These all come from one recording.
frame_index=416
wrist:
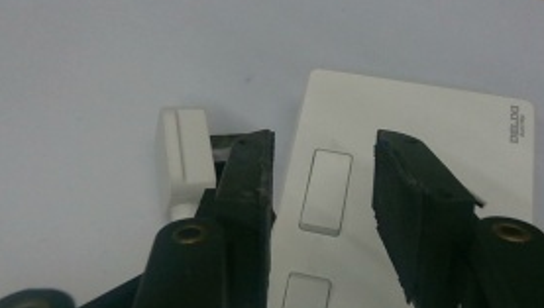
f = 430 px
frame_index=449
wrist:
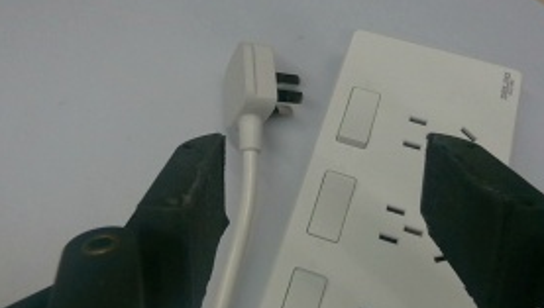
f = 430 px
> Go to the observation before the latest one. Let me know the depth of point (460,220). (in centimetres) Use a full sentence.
In camera coordinates, point (460,220) has a depth of 7.4 cm.
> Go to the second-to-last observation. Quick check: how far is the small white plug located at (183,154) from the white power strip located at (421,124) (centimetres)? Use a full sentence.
Measured in 3D, the distance from the small white plug located at (183,154) to the white power strip located at (421,124) is 8.6 cm.
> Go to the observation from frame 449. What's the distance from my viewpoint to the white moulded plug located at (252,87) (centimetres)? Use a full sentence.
Relative to the camera, the white moulded plug located at (252,87) sits at a depth of 19.6 cm.
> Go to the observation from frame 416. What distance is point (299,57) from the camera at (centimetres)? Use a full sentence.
As far as I can tell, point (299,57) is 19.6 cm from the camera.
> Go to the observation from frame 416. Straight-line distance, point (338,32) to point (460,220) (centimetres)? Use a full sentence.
As the crow flies, point (338,32) to point (460,220) is 14.2 cm.
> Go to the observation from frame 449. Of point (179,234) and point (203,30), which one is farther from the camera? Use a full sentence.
From the camera's viewpoint, the farther of point (203,30) and point (179,234) is point (203,30).
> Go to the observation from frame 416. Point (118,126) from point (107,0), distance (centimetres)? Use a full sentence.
The distance from point (118,126) to point (107,0) is 7.4 cm.
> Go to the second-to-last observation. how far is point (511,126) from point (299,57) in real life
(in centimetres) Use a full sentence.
As the crow flies, point (299,57) to point (511,126) is 9.3 cm.
